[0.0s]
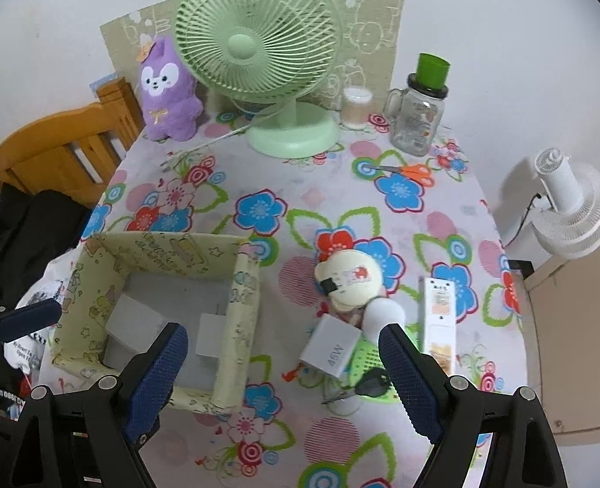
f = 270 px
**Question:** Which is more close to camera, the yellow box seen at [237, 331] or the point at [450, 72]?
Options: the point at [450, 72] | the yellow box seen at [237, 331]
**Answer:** the yellow box seen at [237, 331]

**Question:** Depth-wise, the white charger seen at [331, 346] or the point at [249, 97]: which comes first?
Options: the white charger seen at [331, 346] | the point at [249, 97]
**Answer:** the white charger seen at [331, 346]

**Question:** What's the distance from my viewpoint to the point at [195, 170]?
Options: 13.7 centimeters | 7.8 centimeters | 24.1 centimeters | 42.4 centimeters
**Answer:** 42.4 centimeters

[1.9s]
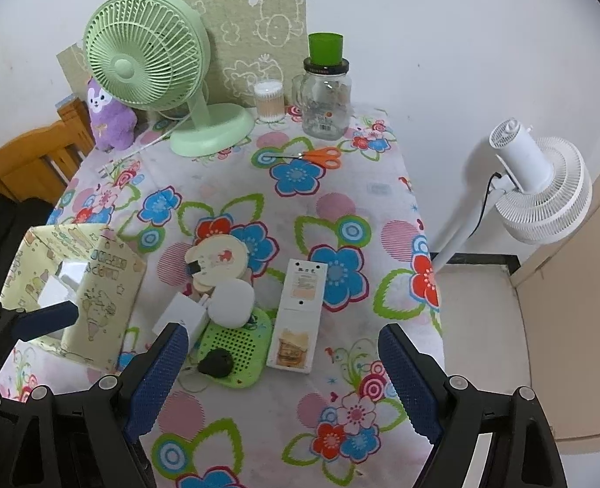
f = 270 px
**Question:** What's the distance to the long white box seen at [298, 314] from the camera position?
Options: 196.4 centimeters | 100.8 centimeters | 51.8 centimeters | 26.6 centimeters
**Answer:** 26.6 centimeters

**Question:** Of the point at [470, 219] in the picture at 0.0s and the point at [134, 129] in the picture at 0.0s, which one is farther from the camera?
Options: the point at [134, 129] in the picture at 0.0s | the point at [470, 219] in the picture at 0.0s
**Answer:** the point at [134, 129] in the picture at 0.0s

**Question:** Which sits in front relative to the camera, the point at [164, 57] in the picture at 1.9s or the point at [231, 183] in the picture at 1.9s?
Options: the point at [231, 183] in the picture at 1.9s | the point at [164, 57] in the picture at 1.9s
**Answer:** the point at [164, 57] in the picture at 1.9s

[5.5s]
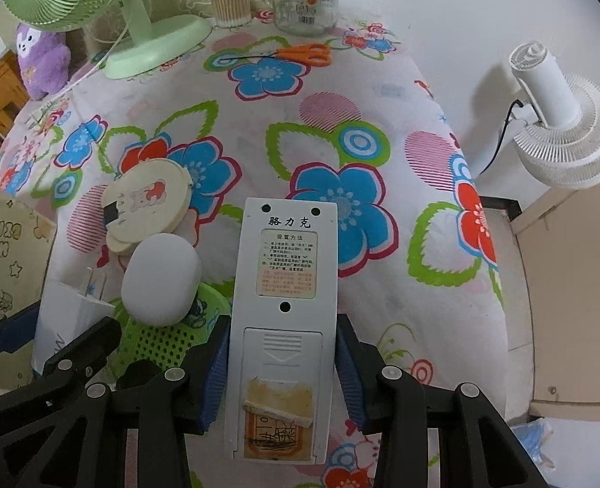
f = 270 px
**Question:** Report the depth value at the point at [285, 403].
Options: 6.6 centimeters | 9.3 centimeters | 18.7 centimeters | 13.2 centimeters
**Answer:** 9.3 centimeters

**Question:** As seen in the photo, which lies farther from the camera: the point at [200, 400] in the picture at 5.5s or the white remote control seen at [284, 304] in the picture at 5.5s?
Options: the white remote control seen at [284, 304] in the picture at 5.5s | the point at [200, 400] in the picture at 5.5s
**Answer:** the white remote control seen at [284, 304] in the picture at 5.5s

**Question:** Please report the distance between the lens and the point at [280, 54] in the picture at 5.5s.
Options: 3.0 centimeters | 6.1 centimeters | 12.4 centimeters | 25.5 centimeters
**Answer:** 25.5 centimeters

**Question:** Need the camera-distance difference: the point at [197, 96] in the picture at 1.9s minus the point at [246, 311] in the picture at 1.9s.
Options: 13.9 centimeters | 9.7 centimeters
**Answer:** 13.9 centimeters

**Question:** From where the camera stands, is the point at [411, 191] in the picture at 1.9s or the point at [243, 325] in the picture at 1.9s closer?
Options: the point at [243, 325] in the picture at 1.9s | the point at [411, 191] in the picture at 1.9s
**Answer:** the point at [243, 325] in the picture at 1.9s

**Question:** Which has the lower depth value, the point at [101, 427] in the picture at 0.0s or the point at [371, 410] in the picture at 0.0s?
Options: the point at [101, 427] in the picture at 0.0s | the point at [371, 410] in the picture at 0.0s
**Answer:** the point at [101, 427] in the picture at 0.0s

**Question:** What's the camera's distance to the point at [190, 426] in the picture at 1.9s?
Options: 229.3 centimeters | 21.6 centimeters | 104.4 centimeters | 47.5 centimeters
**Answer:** 21.6 centimeters

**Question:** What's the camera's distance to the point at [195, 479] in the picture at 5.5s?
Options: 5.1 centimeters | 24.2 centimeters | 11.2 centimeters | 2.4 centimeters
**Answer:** 11.2 centimeters

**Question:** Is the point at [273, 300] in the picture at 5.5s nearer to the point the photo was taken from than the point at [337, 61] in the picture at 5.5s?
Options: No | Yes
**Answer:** Yes

